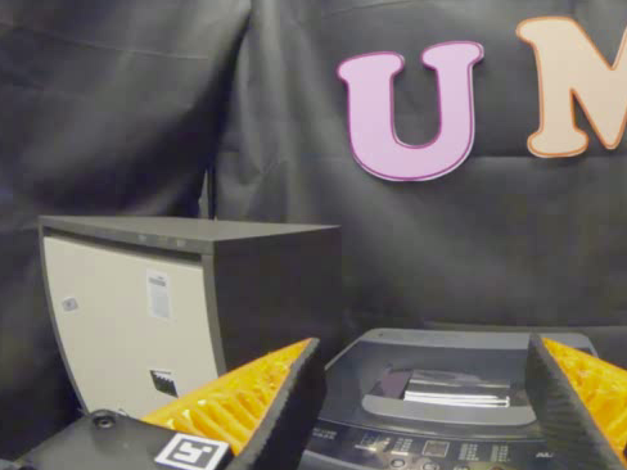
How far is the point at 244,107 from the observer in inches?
35.06

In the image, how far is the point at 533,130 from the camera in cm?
65.3

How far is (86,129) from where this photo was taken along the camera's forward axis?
0.683 meters

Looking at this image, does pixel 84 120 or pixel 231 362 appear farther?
pixel 84 120

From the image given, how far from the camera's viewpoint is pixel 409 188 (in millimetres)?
782

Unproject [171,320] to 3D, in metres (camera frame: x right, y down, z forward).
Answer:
(-0.145, 0.098, 0.397)

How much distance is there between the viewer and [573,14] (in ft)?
1.906

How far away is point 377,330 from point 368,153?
1.305 ft

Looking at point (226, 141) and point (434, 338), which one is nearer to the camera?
point (434, 338)

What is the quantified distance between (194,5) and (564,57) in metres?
0.814

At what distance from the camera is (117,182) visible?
754mm

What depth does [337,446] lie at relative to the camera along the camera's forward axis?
37.7 cm

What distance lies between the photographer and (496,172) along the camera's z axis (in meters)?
0.696

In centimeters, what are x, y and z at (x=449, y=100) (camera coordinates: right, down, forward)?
(24.8, -29.0, 72.4)

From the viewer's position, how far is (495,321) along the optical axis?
2.380 feet

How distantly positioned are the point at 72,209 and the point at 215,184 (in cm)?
34.4

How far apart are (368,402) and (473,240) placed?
1.406ft

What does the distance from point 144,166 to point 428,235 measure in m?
0.579

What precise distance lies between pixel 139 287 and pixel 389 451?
1.005 ft

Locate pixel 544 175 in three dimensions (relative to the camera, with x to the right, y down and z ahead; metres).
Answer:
(0.403, -0.115, 0.653)

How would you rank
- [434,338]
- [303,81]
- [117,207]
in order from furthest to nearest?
1. [303,81]
2. [117,207]
3. [434,338]

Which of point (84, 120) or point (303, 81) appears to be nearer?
point (84, 120)

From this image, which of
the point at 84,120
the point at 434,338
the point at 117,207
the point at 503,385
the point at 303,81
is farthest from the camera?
the point at 303,81
